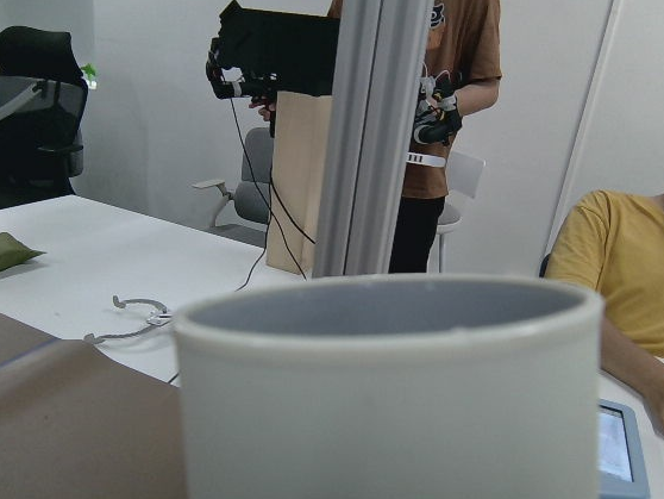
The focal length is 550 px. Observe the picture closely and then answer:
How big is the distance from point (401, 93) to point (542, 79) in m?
1.94

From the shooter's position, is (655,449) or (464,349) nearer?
(464,349)

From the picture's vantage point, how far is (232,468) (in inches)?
4.58

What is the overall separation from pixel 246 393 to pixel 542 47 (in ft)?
7.45

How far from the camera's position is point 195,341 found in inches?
4.67

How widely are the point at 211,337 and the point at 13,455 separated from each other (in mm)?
525

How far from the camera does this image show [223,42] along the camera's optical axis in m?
1.19

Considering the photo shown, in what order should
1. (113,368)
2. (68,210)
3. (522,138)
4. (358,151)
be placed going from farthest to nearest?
(522,138)
(68,210)
(113,368)
(358,151)

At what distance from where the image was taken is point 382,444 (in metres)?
0.11

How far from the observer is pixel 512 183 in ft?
7.45

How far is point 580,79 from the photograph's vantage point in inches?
81.15

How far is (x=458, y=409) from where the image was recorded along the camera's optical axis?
10.8 centimetres

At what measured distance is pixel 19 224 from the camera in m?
1.37

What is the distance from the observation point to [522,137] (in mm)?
2201

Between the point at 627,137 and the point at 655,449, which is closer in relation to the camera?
the point at 655,449

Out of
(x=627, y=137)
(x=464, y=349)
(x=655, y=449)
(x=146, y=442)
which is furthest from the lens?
(x=627, y=137)

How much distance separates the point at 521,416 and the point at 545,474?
0.058ft

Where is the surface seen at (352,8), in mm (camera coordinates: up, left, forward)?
(177, -15, 410)

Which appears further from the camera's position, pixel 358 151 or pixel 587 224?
pixel 587 224

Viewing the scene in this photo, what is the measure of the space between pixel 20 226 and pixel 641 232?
1.44 metres

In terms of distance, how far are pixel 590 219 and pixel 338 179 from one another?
0.94 metres

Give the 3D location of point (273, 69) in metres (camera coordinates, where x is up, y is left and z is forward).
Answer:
(0.373, 0.122, 1.152)

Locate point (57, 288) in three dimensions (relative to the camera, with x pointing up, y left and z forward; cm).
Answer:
(-7.6, 52.9, 106.8)
